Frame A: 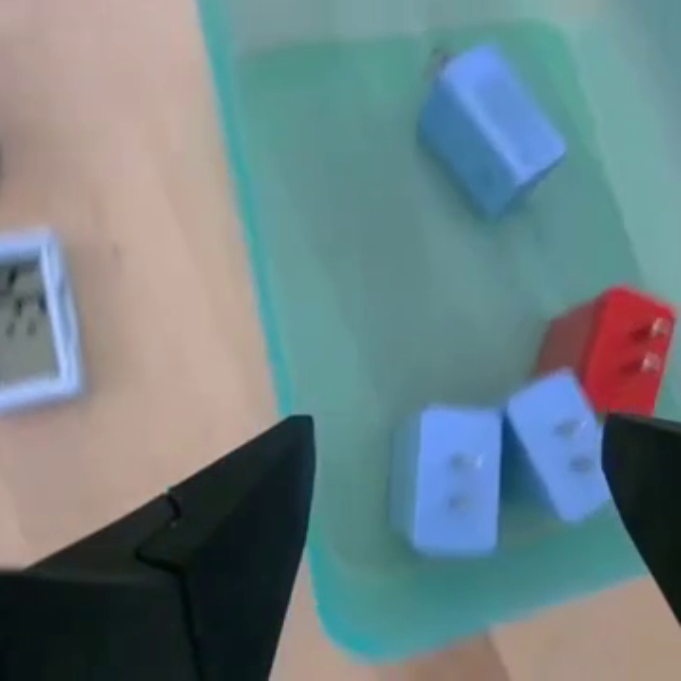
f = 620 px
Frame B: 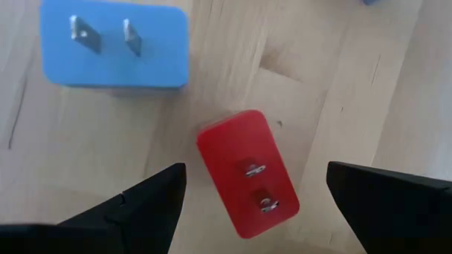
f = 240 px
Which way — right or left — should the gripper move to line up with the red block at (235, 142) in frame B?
left
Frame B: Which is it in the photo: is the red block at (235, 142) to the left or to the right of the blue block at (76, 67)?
right
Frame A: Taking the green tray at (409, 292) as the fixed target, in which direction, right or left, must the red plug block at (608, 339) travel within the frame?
left
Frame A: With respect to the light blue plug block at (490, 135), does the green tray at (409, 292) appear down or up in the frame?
down
